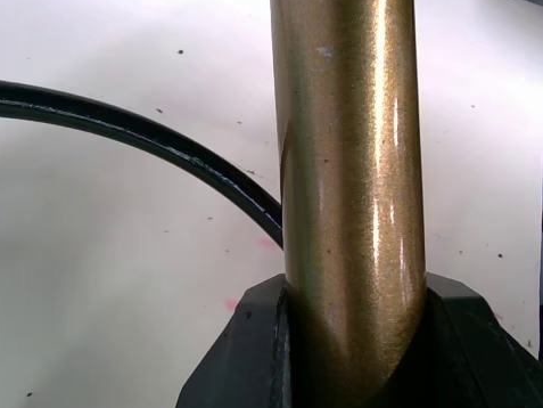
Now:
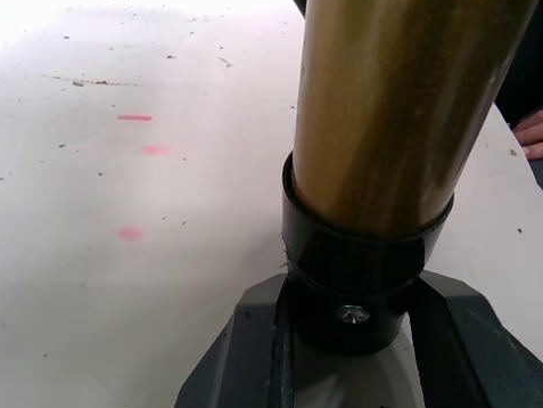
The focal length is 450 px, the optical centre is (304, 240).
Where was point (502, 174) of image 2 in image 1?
hidden
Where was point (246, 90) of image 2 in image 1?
hidden
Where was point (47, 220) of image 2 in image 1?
[181, 300]
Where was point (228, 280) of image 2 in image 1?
hidden
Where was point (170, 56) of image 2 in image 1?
hidden
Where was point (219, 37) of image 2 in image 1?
hidden
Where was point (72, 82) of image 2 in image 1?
hidden
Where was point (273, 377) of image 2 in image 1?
on the gripper
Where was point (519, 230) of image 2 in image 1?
out of view
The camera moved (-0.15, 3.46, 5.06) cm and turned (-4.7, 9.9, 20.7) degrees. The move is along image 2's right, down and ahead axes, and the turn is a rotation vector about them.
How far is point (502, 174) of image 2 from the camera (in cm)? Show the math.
Same point in image 1: hidden, so can't triangulate
Estimated depth ~ 14.6 cm
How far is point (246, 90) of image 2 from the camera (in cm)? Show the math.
Same point in image 1: hidden, so can't triangulate
Estimated depth ~ 16.0 cm
